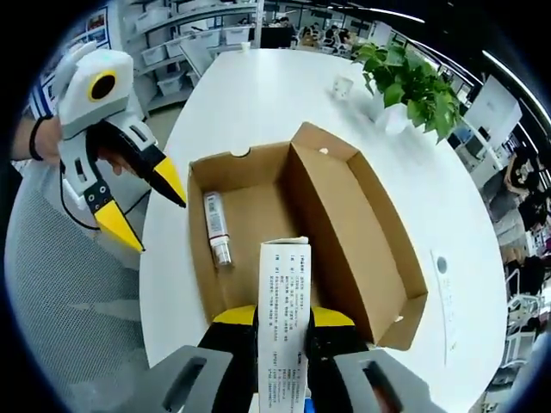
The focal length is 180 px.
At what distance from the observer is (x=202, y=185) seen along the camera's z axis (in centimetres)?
26.3

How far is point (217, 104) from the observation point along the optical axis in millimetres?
439

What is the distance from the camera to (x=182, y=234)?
26.5 centimetres

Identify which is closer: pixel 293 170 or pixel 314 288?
pixel 314 288

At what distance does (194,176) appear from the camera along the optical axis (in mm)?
232

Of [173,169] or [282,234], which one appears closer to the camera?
[173,169]

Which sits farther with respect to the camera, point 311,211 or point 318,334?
point 311,211

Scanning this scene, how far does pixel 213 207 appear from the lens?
10.14 inches

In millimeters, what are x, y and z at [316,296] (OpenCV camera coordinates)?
(48, 107, 243)

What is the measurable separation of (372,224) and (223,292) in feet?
0.82

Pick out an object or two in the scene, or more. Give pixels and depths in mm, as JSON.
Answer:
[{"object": "open shoe box", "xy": [297, 202], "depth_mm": 284}, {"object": "tube", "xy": [217, 228], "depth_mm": 244}, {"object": "worktop", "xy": [258, 95], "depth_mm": 477}]

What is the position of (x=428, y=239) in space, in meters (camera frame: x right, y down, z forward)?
(0.323, 0.039, 0.310)

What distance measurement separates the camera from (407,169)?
1.310 ft

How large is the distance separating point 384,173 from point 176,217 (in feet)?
1.47

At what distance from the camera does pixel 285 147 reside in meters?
0.25

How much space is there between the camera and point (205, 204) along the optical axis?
10.18 inches

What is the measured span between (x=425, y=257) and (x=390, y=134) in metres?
0.40

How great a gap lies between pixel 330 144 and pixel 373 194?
0.390ft
